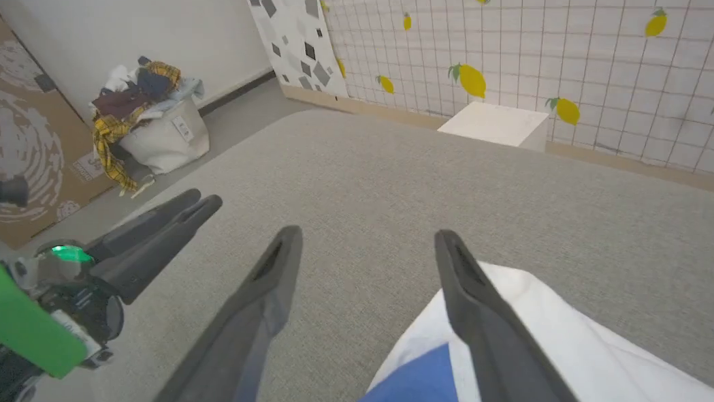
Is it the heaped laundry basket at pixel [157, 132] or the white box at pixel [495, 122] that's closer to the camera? the white box
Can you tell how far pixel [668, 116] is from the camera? about 67.0 cm
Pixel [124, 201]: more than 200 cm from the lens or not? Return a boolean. false
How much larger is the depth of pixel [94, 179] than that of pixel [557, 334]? about 129.2 cm
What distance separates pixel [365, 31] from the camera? about 113.4 cm
